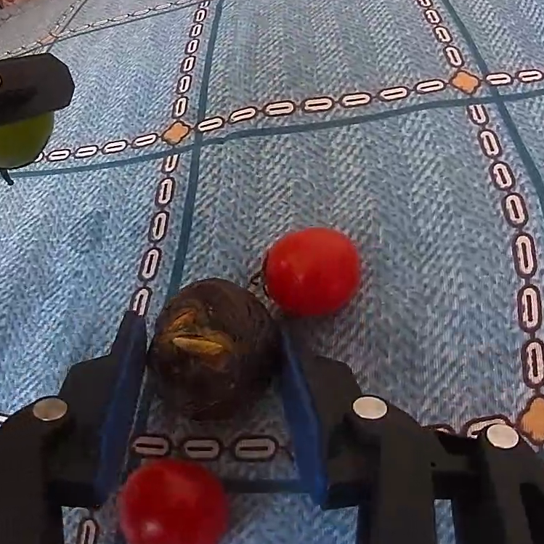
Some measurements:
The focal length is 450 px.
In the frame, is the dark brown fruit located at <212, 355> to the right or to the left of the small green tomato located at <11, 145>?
Right

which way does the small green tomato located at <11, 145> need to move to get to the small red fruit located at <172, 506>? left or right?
Right

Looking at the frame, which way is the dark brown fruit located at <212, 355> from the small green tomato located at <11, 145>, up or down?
Down

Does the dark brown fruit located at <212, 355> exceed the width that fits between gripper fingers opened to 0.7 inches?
Yes

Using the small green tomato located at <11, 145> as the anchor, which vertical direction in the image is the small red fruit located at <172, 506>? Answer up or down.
Down

